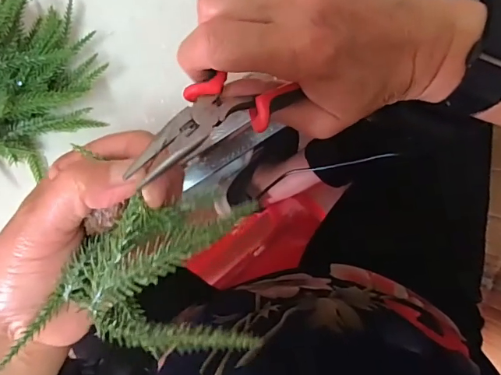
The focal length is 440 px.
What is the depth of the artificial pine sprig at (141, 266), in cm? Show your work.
Endpoints: (8, 352), (261, 344)
Physical size ≈ 10.0 cm
Apparent size = √((261 − 8)² + (352 − 344)²) = 253 px
Depth = focal length × physical size / apparent size = 440 × 10.0 / 253 = 17.4 cm
